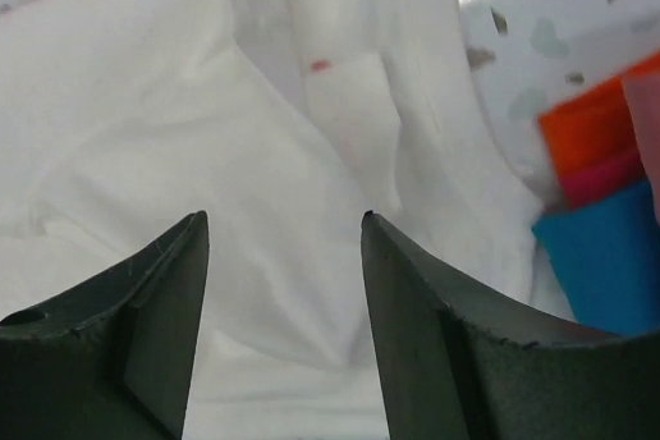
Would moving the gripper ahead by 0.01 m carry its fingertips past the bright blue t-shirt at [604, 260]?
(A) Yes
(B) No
(B)
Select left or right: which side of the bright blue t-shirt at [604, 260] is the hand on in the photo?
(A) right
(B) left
(B)
